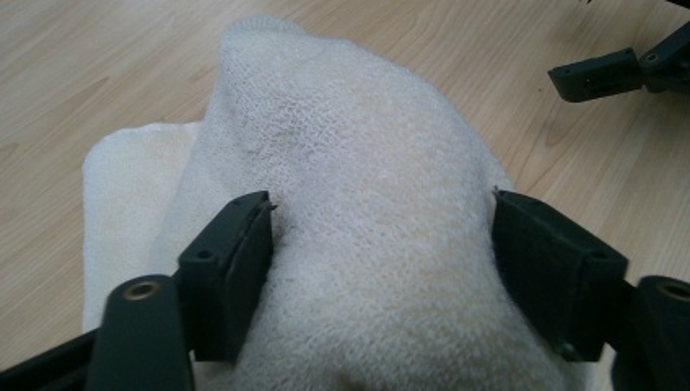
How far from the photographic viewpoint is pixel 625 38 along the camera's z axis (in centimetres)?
25.6

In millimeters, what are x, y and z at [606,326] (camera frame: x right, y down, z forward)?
(51, 26, 68)

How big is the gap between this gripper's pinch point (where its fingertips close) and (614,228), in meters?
0.16

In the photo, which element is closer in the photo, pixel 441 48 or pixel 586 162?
pixel 586 162

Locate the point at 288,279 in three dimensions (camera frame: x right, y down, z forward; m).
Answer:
(-0.014, 0.020, 0.086)

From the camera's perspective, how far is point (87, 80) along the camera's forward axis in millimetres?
252

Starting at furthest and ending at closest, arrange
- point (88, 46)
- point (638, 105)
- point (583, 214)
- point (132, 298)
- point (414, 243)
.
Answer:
point (88, 46)
point (638, 105)
point (583, 214)
point (414, 243)
point (132, 298)

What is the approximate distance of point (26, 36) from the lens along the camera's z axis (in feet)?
0.90

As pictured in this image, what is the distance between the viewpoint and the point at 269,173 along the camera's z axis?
0.12m

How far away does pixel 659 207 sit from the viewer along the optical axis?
20.0 centimetres

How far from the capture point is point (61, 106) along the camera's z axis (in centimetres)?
24.3

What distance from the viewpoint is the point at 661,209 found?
0.20m

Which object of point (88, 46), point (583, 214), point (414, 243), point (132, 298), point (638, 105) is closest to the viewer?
point (132, 298)

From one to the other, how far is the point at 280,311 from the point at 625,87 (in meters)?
0.21

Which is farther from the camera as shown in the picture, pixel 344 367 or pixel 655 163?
pixel 655 163

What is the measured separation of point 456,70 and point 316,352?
22.7 cm

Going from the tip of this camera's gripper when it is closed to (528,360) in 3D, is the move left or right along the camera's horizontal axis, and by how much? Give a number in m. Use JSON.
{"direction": "right", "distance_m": 0.030}

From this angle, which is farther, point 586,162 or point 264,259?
point 586,162

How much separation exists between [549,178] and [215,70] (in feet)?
0.77

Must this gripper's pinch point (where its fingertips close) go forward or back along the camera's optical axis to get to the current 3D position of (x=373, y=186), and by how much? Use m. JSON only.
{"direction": "back", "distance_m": 0.023}

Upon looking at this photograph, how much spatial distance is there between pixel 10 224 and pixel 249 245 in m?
0.21

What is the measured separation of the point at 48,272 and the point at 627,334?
251mm

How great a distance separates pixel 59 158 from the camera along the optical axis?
224 mm

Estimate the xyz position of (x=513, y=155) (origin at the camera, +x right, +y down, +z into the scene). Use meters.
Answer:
(0.103, -0.025, 0.217)

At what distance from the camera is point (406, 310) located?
0.245 feet

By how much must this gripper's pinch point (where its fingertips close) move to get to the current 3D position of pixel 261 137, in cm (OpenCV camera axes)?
(-3.8, -2.7, 0.5)

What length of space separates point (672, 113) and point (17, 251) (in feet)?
1.34
